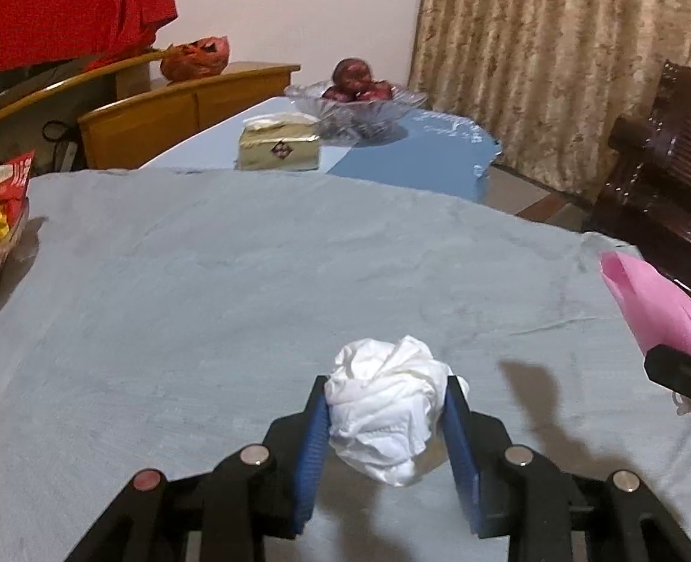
1. Estimate the distance between the camera and the tissue box at (278, 141).
(a) 484mm (b) 903mm
(a) 484mm
2. Can you tell how far the spot at (179, 494) is from the camera?
(a) 273mm (b) 66mm (c) 556mm (d) 134mm
(b) 66mm
3. Report the depth value at the spot at (630, 540).
(a) 37mm (b) 24mm
(a) 37mm
4. does the spot at (418, 36) sit closer to the lens than the spot at (200, 181) does
(a) No (b) Yes
(a) No
5. Taking depth into account, what's the distance between the spot at (684, 193) and the tissue box at (278, 141)?
(a) 2780mm (b) 1682mm
(b) 1682mm
6. In terms of distance from the camera, by what margin does the spot at (684, 193) exceed the spot at (270, 466)?
(a) 1677mm (b) 989mm
(b) 989mm
